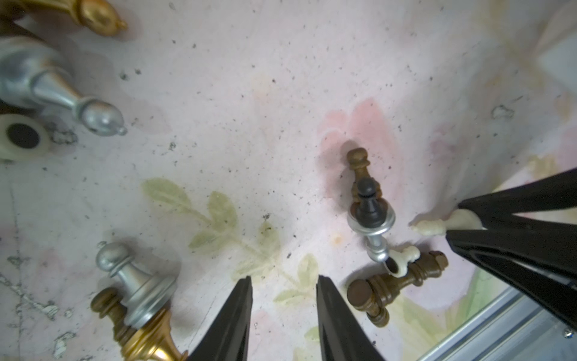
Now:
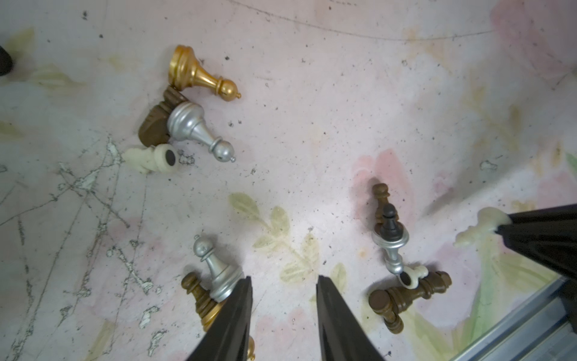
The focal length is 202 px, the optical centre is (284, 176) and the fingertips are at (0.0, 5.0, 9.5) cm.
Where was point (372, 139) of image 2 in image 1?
[345, 85]
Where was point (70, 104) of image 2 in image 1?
out of view
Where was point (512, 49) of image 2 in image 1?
out of view
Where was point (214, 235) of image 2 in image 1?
[131, 237]
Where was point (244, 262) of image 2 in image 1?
[181, 267]
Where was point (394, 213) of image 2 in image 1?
[373, 189]
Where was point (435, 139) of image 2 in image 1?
[434, 80]
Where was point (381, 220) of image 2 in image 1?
[358, 199]
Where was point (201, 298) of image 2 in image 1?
[119, 322]
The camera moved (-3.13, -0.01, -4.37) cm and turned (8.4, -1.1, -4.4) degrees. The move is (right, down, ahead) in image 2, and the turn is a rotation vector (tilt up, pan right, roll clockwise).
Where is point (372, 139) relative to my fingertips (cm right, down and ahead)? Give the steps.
Match in image 1: (345, 85)
Lens distortion: small
Corrected for the turn = (345, 85) rotated by (-8.4, 1.1, 4.4) degrees = (351, 123)
Parallax in x = 351 - 372 = -21 px
Pixels from centre = 351 - 284 = 67 px
Depth = (focal length * move right - pixels from centre * move ahead) / parallax = (202 * (-3.13) - 67 * (-4.37)) / (-21) = (-632.26 - (-292.79)) / (-21) = -339.47 / (-21) = 16.2 cm
Right of the camera ~ 7.0 cm
Down from the camera ~ -2.8 cm
Offset = (right, down, depth) - fingertips = (7.0, -2.8, 16.2) - (0.0, 5.0, 9.5) = (7.0, -7.8, 6.7) cm
Would the fingertips close on that exact spot? no
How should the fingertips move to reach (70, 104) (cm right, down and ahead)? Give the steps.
Match in image 1: out of view, so can't triangulate
Estimated depth ~ 12.9 cm
Right of the camera ~ -13.7 cm
Down from the camera ~ -4.3 cm
Offset = (right, down, depth) - fingertips = (-13.7, -4.3, 12.9) - (0.0, 5.0, 9.5) = (-13.7, -9.3, 3.4) cm
Would the fingertips close on that exact spot? no
